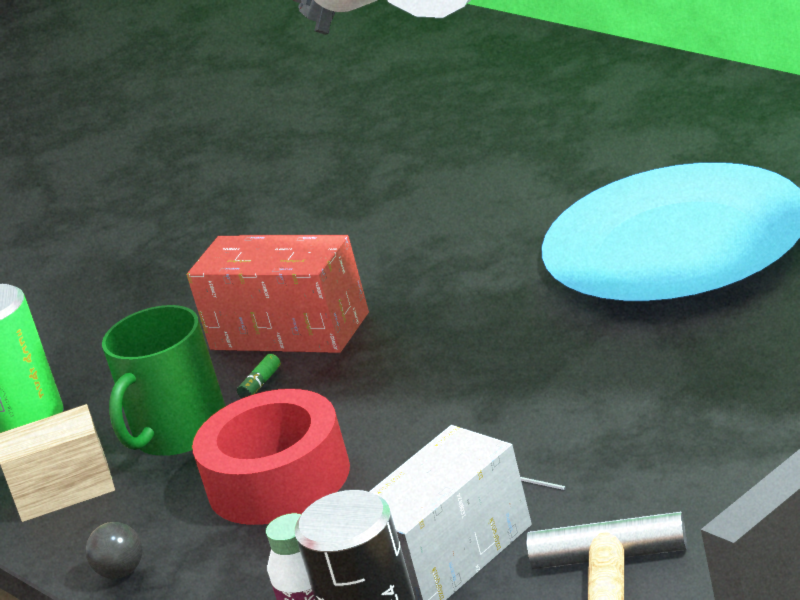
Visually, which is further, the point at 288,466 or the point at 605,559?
the point at 288,466

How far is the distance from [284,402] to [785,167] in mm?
539

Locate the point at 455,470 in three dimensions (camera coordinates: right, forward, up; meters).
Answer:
(0.040, 1.673, -0.122)

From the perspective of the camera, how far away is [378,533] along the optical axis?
1552mm

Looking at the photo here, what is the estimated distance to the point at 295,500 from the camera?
1.795m

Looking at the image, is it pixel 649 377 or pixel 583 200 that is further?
pixel 583 200

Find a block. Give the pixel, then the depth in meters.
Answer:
(54,463), 1.868 meters

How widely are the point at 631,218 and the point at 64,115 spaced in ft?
2.521

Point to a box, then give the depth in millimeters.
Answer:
[278,293], 1988 millimeters

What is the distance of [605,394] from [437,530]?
0.261 m

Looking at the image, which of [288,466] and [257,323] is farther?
[257,323]

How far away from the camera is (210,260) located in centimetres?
202.6

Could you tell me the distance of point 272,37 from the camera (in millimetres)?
2630

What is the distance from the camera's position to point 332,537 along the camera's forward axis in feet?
5.089

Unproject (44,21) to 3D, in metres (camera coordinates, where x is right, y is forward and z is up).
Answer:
(-0.429, 2.834, 0.336)

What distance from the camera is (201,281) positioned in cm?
201.3

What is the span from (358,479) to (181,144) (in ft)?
2.327

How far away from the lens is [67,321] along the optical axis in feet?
7.085

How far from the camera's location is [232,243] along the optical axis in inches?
80.46
